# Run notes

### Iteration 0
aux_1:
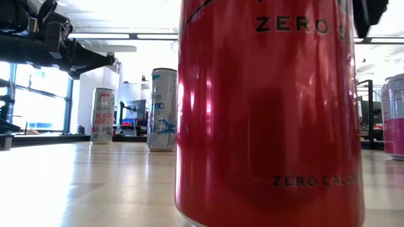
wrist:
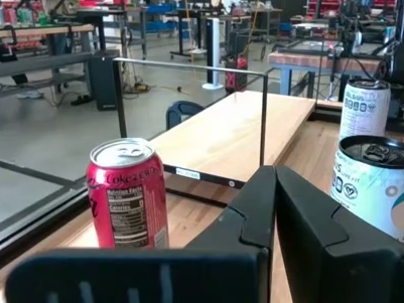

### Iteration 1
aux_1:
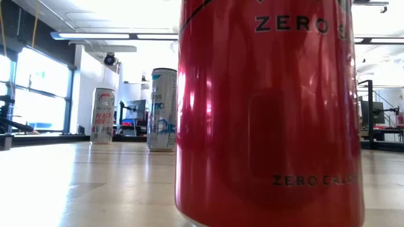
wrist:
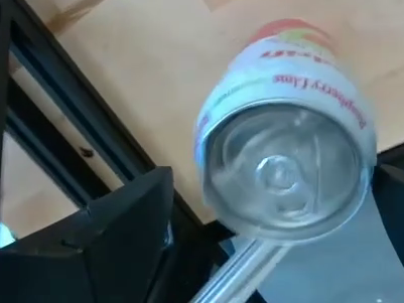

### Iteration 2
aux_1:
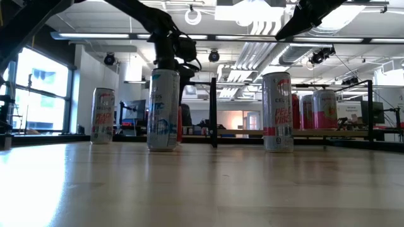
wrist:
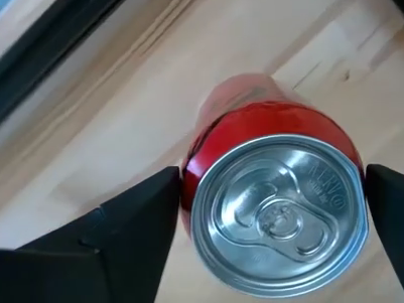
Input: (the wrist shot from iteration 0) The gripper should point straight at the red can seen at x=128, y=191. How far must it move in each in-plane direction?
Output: left 10.6 cm, then down 8.7 cm
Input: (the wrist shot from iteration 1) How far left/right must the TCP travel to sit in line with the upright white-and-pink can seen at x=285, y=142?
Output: right 0.2 cm
